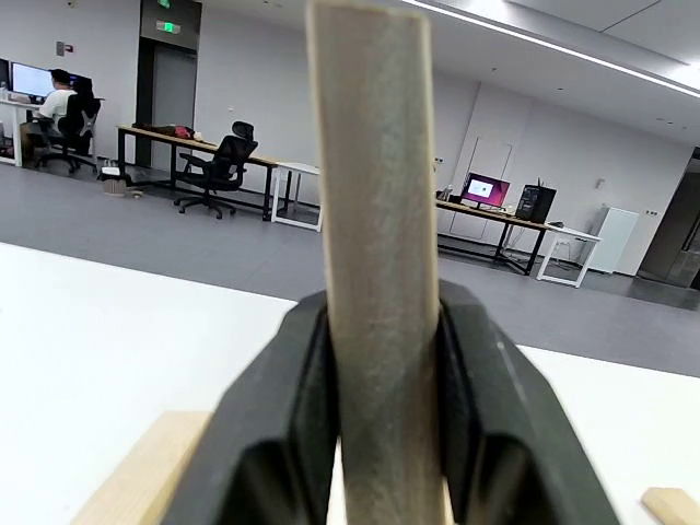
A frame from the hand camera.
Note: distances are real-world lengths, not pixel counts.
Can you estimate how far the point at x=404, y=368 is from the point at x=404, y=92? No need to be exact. 5 centimetres
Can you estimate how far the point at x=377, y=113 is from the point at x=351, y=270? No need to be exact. 3 centimetres
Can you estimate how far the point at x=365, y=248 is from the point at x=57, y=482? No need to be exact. 29 centimetres
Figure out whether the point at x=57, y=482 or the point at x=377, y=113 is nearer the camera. the point at x=377, y=113
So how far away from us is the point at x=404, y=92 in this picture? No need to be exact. 6 centimetres
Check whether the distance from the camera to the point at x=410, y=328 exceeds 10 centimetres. no
